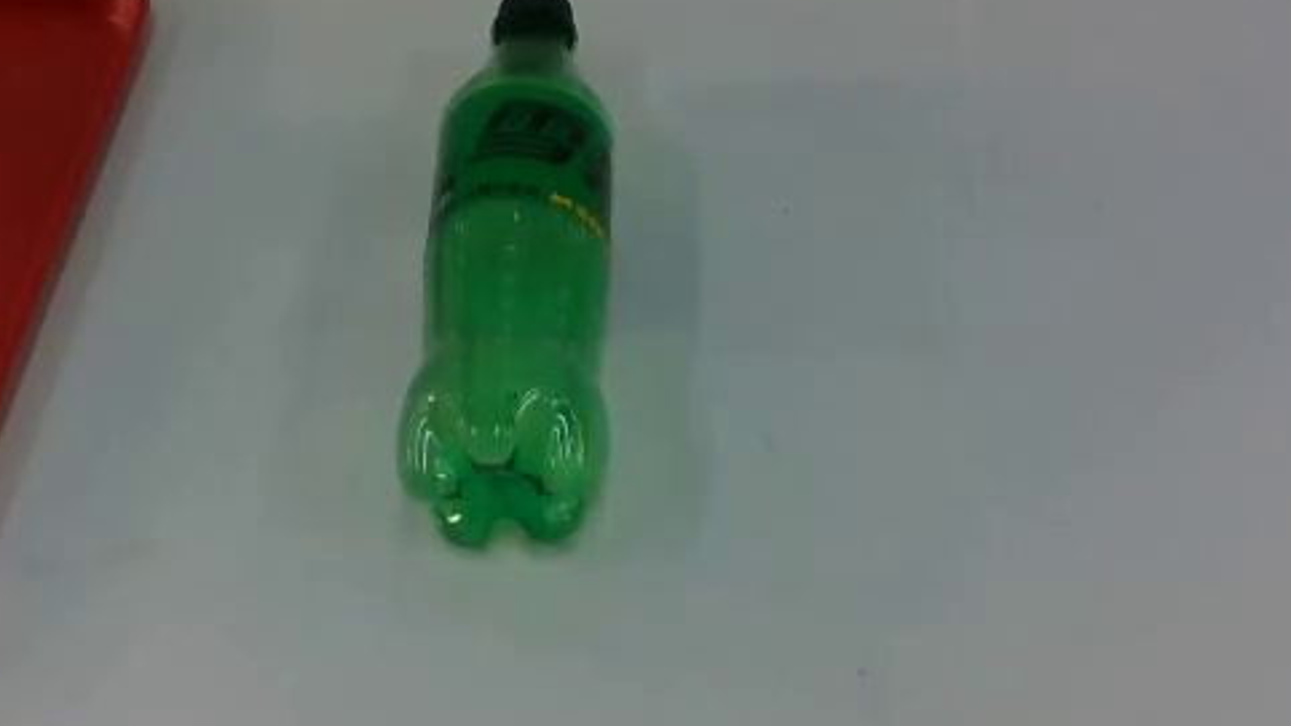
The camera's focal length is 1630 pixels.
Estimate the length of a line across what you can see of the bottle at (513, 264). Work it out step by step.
Real size ≈ 5.7 cm
Endpoints: (427, 263), (609, 266)
Size in pixels = √((609 − 427)² + (266 − 263)²) = 182 px
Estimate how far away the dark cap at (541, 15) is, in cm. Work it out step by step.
Real size ≈ 2.6 cm
Endpoints: (500, 13), (572, 18)
Size in pixels = √((572 − 500)² + (18 − 13)²) = 72 px
Depth = focal length × real size ÷ size in pixels = 1630 × 2.6 ÷ 72 = 58.9 cm
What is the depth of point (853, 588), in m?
0.472
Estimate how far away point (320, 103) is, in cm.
63.7
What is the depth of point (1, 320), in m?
0.563
